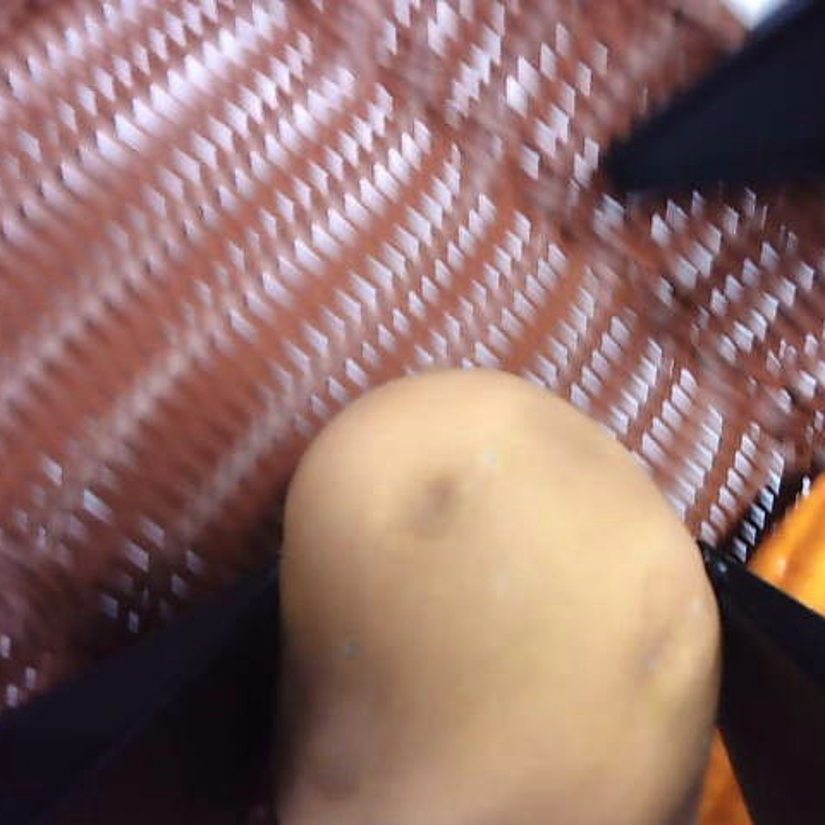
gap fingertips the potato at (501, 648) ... 5 centimetres.
